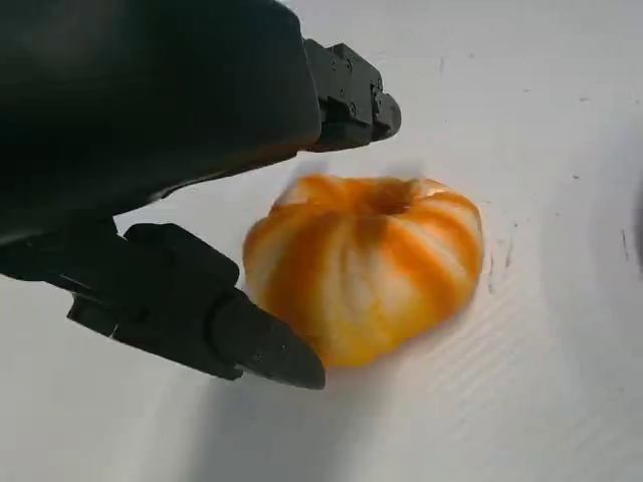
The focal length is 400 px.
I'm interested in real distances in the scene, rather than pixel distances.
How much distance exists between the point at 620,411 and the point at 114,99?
178 mm

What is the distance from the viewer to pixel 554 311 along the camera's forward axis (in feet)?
0.550

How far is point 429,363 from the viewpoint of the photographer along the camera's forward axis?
17.1cm

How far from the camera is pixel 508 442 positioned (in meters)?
0.145

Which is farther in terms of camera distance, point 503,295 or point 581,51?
point 581,51

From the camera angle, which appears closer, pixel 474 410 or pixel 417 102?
pixel 474 410

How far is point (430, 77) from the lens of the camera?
0.987 ft

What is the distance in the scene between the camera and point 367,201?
18.5 cm

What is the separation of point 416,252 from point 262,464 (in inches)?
4.38

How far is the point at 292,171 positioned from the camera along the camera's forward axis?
0.283 metres

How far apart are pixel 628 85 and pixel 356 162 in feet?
0.552

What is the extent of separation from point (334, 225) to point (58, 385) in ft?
0.651

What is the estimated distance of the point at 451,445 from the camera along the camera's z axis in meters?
0.150

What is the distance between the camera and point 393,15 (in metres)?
0.382

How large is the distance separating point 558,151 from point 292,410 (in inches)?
7.77

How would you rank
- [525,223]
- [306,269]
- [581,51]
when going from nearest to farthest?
[306,269] → [525,223] → [581,51]

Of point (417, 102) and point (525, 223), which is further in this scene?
point (417, 102)

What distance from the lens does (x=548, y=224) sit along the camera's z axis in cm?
19.4

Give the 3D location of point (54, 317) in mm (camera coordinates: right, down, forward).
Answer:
(-186, 52, 268)

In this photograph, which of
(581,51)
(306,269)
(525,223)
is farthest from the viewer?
(581,51)

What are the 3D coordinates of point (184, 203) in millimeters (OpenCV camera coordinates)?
(-108, -30, 301)

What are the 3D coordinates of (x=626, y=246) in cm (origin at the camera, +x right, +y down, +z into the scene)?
(13.4, 0.2, 17.5)

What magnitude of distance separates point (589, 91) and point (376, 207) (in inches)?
6.57
